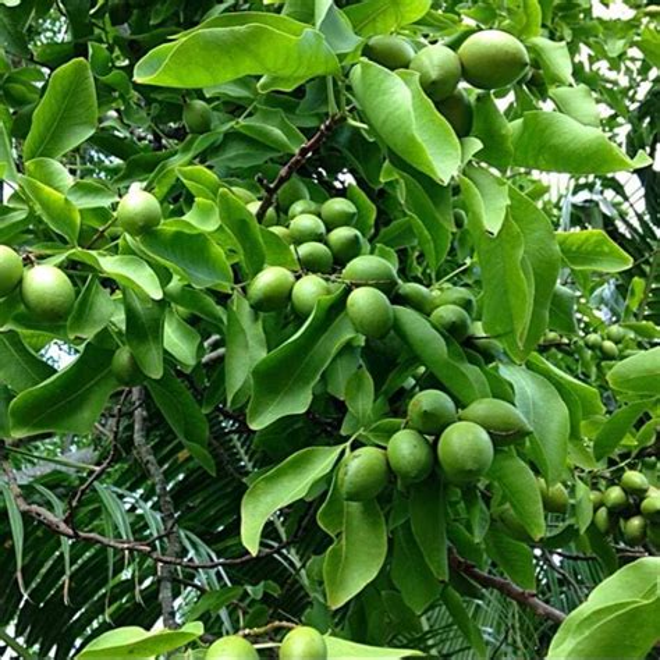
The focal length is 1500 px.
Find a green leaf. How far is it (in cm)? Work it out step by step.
Position in the image: (567, 146)
Edge pixels: (514, 134), (649, 163)
Size in the image = √((649 - 514)² + (163 - 134)²) = 138 px
Real size ≈ 6.3 cm
Distance from the camera = focal length · real size / size in the image = 1500 · 6.3 / 138 = 68.5 cm
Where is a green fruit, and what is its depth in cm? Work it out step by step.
Position in the image: (493, 59)
Edge pixels: (458, 56), (528, 61)
Size in the image = √((528 - 458)² + (61 - 56)²) = 70 px
Real size ≈ 3.1 cm
Distance from the camera = focal length · real size / size in the image = 1500 · 3.1 / 70 = 66.4 cm
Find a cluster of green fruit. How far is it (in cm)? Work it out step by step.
Position in the image: (454, 66)
Edge pixels: (365, 53), (527, 71)
Size in the image = √((527 - 365)² + (71 - 53)²) = 163 px
Real size ≈ 7.3 cm
Distance from the camera = focal length · real size / size in the image = 1500 · 7.3 / 163 = 67.2 cm
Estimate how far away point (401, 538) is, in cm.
75.0
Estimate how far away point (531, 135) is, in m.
0.69
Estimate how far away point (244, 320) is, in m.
0.72
